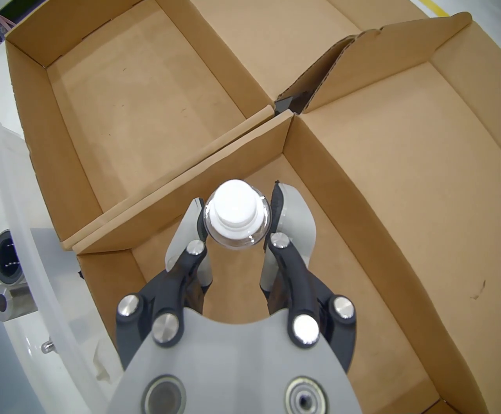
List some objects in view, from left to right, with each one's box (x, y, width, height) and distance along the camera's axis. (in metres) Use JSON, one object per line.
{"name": "brown cardboard box", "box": [7, 0, 267, 249], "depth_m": 0.238}
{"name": "brown cardboard box", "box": [74, 0, 427, 414], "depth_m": 0.144}

